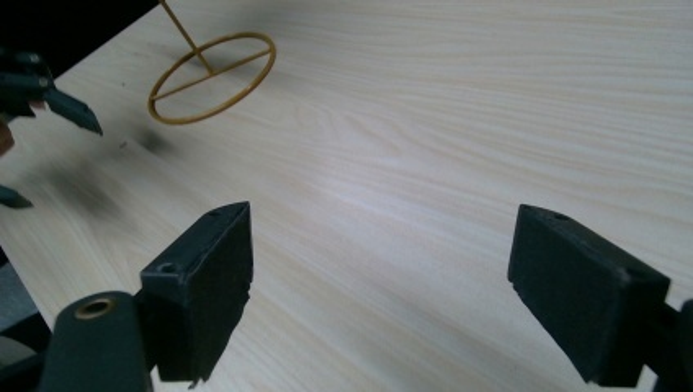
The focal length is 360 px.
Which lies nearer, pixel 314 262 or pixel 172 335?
pixel 172 335

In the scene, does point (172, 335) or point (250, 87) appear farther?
point (250, 87)

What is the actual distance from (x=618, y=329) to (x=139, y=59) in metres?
0.599

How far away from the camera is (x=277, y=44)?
40.7 centimetres

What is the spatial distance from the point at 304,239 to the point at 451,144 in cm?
12.0

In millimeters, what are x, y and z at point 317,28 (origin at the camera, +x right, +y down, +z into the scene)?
(-32, -190, 402)

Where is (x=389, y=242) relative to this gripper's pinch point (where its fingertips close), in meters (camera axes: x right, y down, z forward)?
(0.018, 0.022, 0.104)

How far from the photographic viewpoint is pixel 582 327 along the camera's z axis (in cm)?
7.3

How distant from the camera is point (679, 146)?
0.654 feet

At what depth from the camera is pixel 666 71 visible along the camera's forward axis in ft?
0.759

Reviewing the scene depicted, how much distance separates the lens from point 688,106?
0.693 feet

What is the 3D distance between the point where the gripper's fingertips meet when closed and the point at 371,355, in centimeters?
10.3

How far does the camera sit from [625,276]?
2.49 inches

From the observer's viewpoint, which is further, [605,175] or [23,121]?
[23,121]

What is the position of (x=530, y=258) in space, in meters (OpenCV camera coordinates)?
(0.047, 0.016, 0.090)

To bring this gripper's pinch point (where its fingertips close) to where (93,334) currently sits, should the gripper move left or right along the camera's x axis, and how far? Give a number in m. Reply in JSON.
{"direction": "left", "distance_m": 0.048}

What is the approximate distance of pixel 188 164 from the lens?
323 millimetres

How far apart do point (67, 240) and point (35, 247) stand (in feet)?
0.124

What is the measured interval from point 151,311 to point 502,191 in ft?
0.658

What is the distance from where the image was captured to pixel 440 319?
182 millimetres

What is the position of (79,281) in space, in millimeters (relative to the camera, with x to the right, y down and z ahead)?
(-210, 68, 278)

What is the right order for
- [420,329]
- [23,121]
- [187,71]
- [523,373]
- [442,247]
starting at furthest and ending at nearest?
[23,121], [187,71], [442,247], [420,329], [523,373]

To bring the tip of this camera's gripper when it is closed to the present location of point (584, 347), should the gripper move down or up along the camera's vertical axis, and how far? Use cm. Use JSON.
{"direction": "down", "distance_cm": 2.4}

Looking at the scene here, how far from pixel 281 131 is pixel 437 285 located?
18.9 centimetres

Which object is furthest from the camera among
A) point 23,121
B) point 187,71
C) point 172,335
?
point 23,121

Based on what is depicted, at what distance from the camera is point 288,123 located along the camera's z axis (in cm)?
31.5

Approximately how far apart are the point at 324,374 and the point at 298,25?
38.2 centimetres
